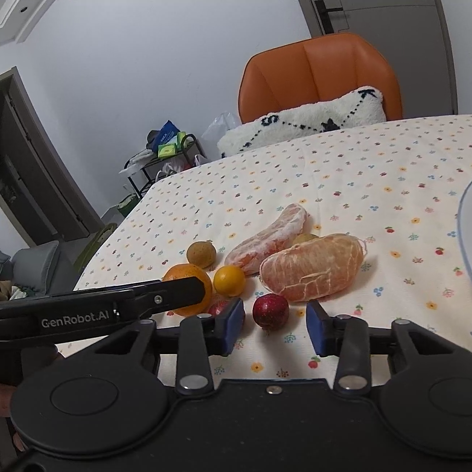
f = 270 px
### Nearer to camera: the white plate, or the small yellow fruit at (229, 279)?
The white plate sits closer.

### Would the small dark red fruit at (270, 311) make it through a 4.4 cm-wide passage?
yep

